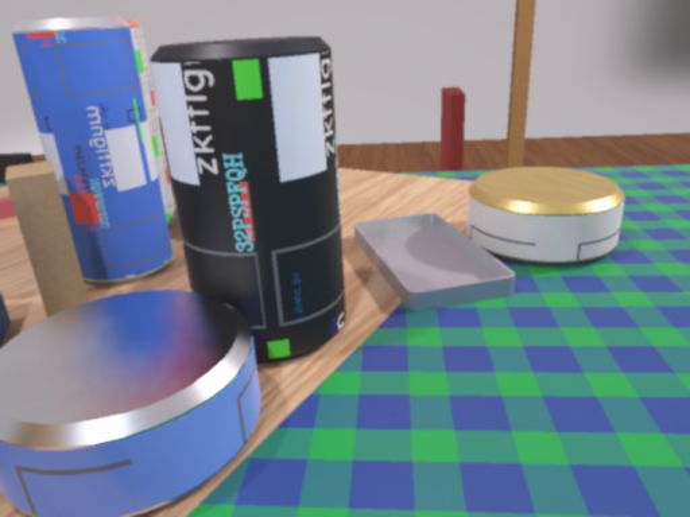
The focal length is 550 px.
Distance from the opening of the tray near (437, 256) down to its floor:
0.8 centimeters
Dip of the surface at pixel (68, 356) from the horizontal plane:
0°
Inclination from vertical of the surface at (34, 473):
0°
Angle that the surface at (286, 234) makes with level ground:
90°
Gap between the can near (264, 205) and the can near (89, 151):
6.2 centimeters
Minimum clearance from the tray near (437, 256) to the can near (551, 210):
0.5 centimeters
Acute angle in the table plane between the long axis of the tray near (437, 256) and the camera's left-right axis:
76°
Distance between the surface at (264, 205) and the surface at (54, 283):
12.9 centimeters
